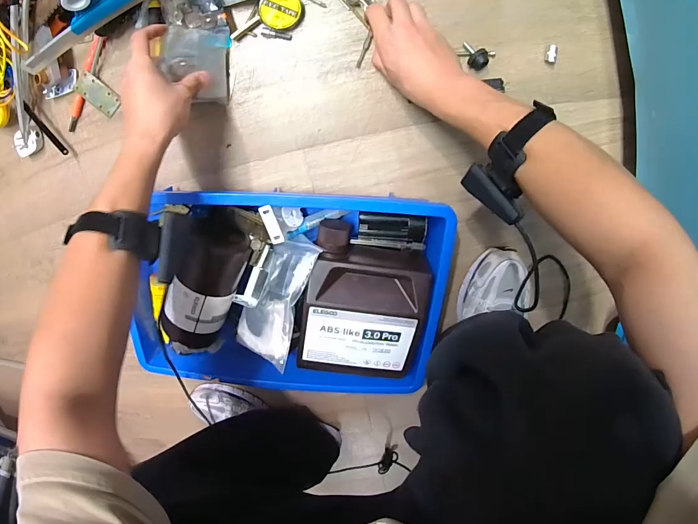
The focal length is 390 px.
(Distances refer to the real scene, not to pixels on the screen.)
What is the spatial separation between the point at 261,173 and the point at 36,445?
411 mm

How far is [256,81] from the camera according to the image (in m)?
0.44

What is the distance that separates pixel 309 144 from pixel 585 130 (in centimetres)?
40.8

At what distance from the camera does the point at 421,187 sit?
1.655 feet

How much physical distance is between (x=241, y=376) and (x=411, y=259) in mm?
303

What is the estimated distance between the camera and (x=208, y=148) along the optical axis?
47.4 centimetres

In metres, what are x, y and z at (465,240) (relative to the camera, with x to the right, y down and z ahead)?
(0.168, -0.030, 0.544)

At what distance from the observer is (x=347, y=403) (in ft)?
2.24

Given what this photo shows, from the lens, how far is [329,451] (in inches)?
25.17

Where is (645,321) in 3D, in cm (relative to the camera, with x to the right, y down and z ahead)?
(19.8, 4.0, 20.0)

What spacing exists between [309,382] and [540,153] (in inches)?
16.90

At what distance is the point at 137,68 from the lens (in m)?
0.31

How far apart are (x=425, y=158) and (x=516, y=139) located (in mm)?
187

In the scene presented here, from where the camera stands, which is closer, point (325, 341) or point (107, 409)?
point (107, 409)

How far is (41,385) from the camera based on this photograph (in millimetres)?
211

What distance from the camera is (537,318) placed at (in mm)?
611

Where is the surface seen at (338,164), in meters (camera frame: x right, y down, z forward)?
(-0.012, -0.124, 0.489)

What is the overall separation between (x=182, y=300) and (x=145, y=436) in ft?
1.67

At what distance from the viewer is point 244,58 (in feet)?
1.40
